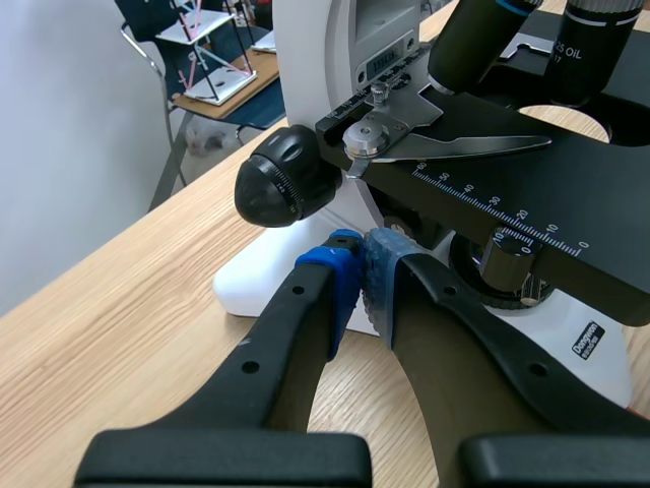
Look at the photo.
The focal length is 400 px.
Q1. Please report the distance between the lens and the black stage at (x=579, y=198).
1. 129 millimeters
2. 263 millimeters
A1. 1. 129 millimeters

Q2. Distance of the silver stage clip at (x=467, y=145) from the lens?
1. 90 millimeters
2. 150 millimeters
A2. 2. 150 millimeters

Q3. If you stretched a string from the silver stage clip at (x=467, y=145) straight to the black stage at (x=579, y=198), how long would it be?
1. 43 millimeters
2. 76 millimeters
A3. 1. 43 millimeters

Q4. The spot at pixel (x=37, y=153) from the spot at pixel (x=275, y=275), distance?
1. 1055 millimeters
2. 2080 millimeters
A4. 1. 1055 millimeters

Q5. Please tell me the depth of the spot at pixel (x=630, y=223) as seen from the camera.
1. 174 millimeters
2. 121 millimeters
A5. 2. 121 millimeters

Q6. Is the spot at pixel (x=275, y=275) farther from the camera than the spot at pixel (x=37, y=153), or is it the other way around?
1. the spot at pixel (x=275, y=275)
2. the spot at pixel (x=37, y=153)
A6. 2. the spot at pixel (x=37, y=153)

